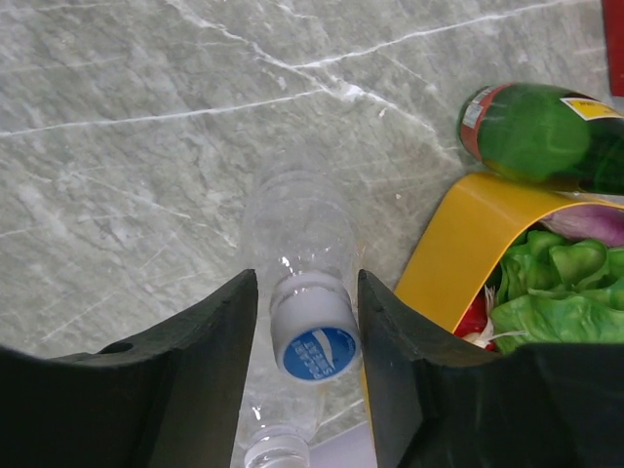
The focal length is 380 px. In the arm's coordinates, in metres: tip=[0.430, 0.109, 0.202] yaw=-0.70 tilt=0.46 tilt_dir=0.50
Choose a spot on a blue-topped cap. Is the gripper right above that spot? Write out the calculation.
Blue-topped cap: pixel (315, 339)
Spot straight below the gripper: (305, 279)
Gap right in the picture ≈ -0.003 m
Gap up in the picture ≈ 0.002 m
Picture right, in the arm's axes = (cos(yaw), sin(yaw)) = (cos(-0.70), sin(-0.70)) = (0.765, -0.644)
Picture up, in the arm's axes = (-sin(yaw), cos(yaw)) = (0.644, 0.765)
Move = gap right × picture right + gap up × picture up = -0.003 × (0.765, -0.644) + 0.002 × (0.644, 0.765) = (-0.001, 0.003) m
New position = tip + move = (0.430, 0.109) + (-0.001, 0.003) = (0.429, 0.112) m
Distance to move = √((-0.001)² + 0.003²) = 0.003 m
Lined up (within 0.02 m)? 0.003 < 0.02, so yes
